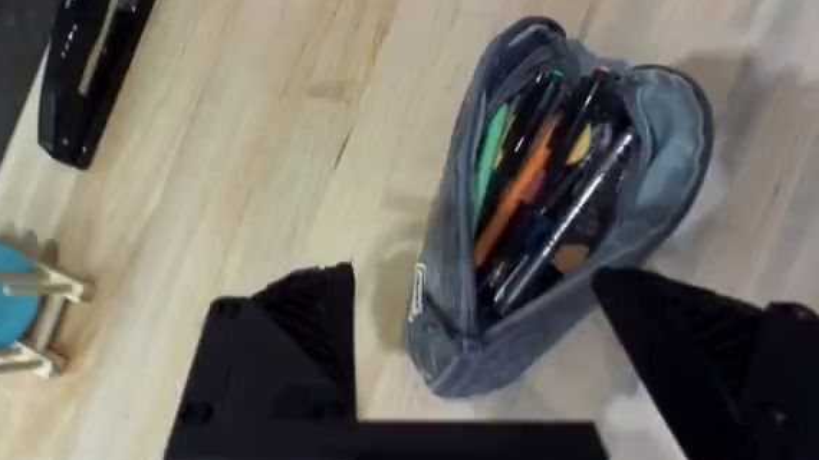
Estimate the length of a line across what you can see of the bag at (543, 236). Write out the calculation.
Real size ≈ 21.5 cm
Opposite edges: (480, 393), (615, 60)
Apparent size = √((615 − 480)² + (393 − 60)²) = 359 px
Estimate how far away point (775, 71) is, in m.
0.32
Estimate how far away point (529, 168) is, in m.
0.32
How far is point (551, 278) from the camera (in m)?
0.32
